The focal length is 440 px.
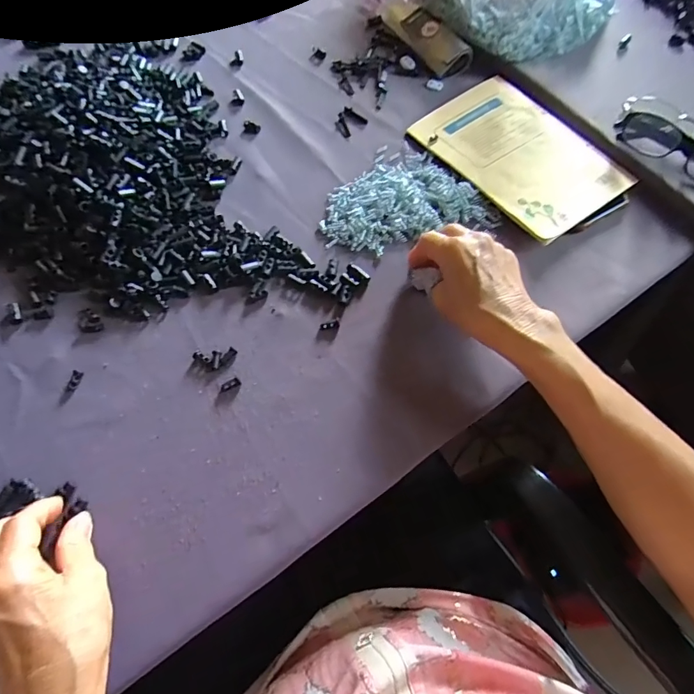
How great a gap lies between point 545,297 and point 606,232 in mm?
111

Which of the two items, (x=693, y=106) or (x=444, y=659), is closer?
(x=444, y=659)

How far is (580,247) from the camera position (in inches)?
17.16

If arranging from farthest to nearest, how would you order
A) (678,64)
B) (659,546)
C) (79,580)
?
(678,64), (659,546), (79,580)

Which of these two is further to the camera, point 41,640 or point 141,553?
point 141,553

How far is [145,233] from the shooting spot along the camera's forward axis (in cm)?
40.5

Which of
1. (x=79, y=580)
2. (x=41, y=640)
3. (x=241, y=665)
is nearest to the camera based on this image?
(x=41, y=640)

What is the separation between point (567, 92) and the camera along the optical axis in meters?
0.540

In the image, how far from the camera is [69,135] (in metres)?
0.418

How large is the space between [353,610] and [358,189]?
0.387 m

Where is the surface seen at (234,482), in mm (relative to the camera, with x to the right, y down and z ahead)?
(-85, 102, 328)

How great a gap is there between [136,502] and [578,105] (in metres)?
0.637

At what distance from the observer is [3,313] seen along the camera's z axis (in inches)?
15.13

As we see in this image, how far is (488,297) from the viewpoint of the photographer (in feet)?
1.042

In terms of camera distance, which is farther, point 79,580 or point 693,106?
point 693,106

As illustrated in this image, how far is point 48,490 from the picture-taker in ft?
1.040

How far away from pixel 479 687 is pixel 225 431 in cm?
24.2

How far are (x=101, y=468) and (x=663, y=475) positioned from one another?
1.277ft

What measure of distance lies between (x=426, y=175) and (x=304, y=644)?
0.448 metres

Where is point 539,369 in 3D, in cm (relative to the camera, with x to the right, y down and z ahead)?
(13.7, 1.6, 31.1)

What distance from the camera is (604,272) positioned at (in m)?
0.425

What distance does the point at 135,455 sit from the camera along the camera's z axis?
1.087 ft

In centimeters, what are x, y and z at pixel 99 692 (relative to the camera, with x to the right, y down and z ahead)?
(-13.5, 18.8, 23.6)
